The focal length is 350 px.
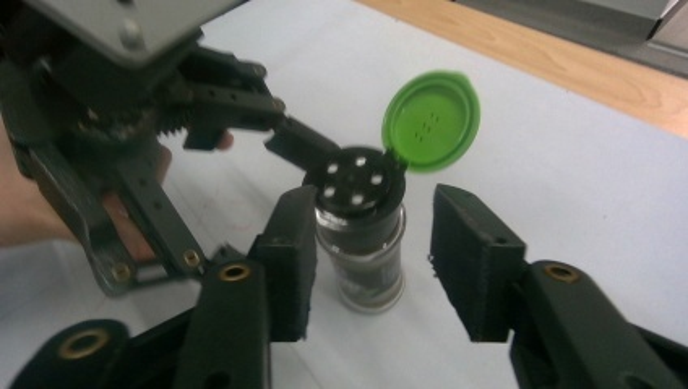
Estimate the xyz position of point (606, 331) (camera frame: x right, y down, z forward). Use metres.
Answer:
(0.040, 0.021, 0.053)

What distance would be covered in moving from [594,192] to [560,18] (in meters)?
1.497

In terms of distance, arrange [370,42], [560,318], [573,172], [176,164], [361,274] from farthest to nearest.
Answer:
[370,42] → [176,164] → [573,172] → [361,274] → [560,318]

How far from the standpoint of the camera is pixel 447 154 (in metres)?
0.130

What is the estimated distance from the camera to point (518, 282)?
0.235 feet

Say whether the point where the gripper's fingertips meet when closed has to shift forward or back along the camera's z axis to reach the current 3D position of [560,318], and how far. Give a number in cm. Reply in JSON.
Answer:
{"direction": "back", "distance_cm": 5.7}

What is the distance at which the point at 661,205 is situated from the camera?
22.4 centimetres

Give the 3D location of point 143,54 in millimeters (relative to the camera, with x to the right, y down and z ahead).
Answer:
(-51, -36, 89)

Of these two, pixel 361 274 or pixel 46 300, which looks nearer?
pixel 361 274

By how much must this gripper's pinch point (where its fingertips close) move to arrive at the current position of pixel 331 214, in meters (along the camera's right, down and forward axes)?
(-0.013, -0.001, 0.018)

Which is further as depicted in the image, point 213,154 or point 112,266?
point 213,154

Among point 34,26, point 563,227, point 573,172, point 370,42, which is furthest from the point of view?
point 370,42

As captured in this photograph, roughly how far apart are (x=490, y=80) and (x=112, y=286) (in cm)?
31.6

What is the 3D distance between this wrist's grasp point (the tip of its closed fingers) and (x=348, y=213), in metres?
0.017

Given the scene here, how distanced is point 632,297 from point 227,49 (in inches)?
16.53

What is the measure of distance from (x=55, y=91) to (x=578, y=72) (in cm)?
39.8

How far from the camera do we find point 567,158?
0.254 meters

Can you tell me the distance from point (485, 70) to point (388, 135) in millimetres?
225

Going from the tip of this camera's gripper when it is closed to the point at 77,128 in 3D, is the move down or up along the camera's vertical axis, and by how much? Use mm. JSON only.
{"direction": "up", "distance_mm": 31}

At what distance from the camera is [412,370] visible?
189mm

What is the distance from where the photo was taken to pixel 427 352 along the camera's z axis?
0.633 ft

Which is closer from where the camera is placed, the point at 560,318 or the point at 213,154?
the point at 560,318

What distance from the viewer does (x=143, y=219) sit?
119 mm

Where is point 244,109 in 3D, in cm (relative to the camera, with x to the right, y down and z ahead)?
(-4.7, -4.1, 16.8)

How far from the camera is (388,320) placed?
206 millimetres

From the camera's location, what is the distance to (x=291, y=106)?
13.00 inches

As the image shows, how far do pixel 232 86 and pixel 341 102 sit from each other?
6.24 inches
